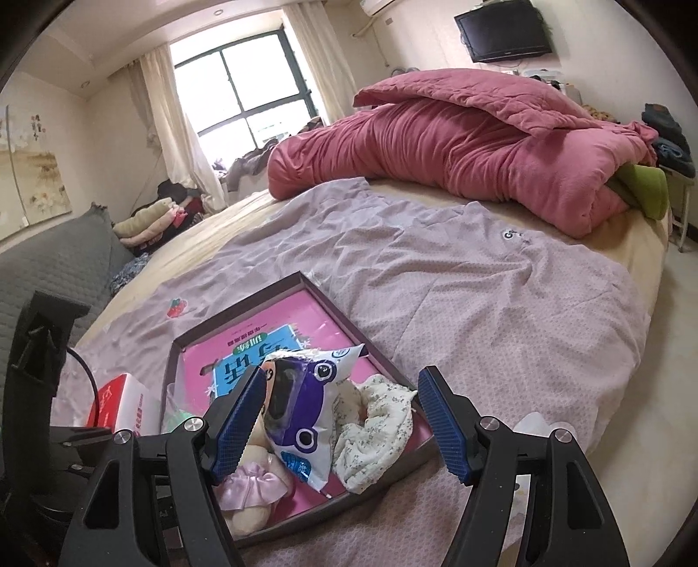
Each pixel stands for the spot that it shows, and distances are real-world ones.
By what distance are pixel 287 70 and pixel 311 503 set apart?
4.29 metres

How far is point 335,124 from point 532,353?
3.816ft

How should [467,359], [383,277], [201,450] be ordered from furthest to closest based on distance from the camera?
[383,277], [467,359], [201,450]

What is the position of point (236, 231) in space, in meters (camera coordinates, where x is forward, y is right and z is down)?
(0.925, -0.402, -0.248)

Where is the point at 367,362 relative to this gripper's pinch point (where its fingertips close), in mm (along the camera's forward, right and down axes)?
(119, 20, 24)

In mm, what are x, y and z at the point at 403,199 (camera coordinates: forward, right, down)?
(619, 145, -244)

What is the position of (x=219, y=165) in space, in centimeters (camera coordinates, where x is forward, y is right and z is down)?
(268.3, -149.7, -158.6)

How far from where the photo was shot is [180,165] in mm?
2135

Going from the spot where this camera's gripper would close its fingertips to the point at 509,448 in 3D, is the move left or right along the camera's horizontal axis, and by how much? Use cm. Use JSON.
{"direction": "right", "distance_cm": 4.7}

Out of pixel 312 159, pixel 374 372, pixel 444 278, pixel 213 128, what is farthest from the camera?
pixel 213 128

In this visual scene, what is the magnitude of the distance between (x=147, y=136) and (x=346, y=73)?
93.33 inches

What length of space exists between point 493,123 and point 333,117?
2.80 meters

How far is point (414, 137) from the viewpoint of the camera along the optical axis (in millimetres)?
540

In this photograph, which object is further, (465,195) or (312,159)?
(312,159)

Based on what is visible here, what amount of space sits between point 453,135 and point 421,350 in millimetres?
453

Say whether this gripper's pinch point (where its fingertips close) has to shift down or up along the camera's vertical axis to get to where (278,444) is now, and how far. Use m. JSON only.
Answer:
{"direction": "down", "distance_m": 0.054}

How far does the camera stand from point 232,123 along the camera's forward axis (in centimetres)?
277.6

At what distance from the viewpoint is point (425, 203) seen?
0.56 meters

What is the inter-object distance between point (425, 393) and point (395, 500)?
0.09m

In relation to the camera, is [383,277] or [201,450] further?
[383,277]

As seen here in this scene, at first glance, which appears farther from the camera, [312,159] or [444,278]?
[312,159]

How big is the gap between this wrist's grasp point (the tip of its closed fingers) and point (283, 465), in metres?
0.10

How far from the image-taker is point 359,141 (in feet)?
2.50

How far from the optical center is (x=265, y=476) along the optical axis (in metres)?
0.15

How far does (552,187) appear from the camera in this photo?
26.5cm

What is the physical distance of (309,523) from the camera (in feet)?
0.42

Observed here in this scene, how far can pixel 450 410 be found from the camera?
8.2 cm
